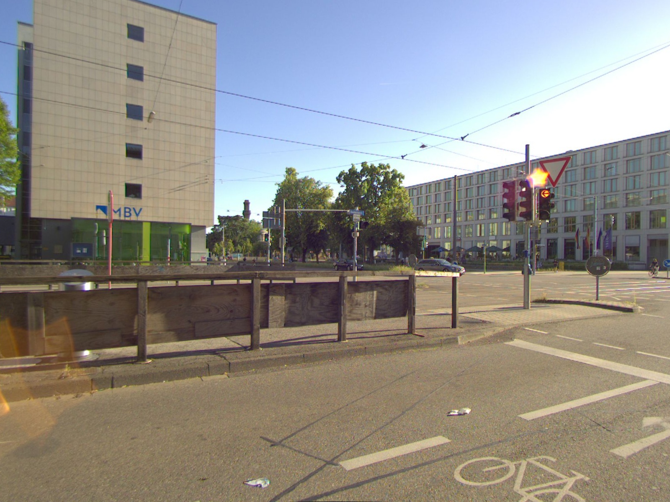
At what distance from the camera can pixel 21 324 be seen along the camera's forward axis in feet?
14.8

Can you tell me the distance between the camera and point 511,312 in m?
10.1

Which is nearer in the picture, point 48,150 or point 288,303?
point 288,303

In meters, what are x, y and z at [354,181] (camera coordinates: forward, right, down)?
(67.05, 3.09, -10.88)

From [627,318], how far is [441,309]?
4307 millimetres

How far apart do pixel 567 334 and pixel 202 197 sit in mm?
35943

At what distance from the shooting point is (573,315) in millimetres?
9925

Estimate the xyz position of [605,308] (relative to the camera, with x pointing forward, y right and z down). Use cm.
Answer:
(1121, 742, 151)

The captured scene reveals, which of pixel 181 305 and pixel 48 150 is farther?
pixel 48 150

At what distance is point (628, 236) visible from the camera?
7419 cm

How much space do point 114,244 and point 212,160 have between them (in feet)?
40.2

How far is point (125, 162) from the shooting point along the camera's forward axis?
35737mm

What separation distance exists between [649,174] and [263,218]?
72.4m

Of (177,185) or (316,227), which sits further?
(316,227)

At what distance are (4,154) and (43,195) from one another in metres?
4.91

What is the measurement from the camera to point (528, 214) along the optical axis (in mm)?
10865

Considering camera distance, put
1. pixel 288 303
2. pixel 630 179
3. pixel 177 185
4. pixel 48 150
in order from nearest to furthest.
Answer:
pixel 288 303 → pixel 48 150 → pixel 177 185 → pixel 630 179

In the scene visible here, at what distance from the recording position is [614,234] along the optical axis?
7638cm

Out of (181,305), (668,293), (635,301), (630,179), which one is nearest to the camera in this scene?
(181,305)

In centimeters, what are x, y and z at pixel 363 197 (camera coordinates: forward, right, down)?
(6557, 458, -820)

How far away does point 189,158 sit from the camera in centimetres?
3834

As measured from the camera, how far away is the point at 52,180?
109ft

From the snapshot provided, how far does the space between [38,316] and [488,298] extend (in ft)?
41.3
